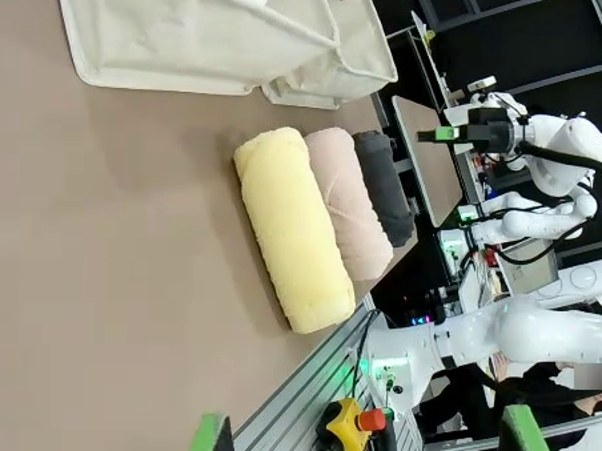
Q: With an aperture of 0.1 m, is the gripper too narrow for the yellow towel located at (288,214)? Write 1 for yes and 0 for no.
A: 0
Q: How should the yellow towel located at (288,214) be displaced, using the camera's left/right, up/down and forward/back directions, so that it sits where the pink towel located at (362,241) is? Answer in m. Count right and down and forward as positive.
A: (+0.075, +0.010, +0.181)
